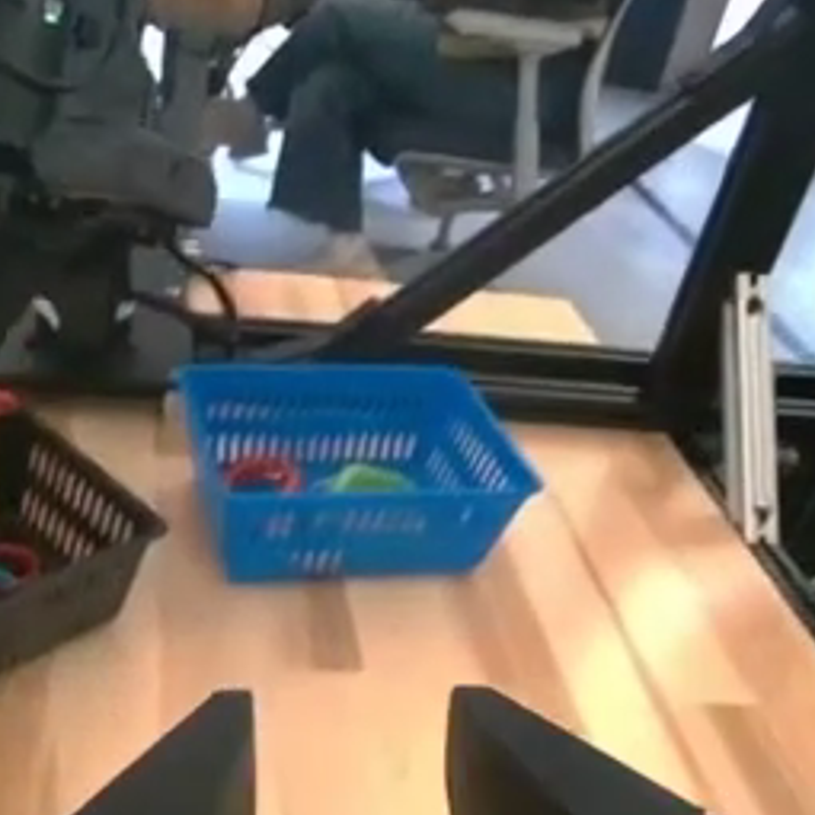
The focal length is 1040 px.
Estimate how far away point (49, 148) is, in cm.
31.2
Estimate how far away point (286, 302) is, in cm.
70.7
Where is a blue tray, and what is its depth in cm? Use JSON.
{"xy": [401, 420], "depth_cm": 55.8}
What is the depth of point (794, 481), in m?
0.674
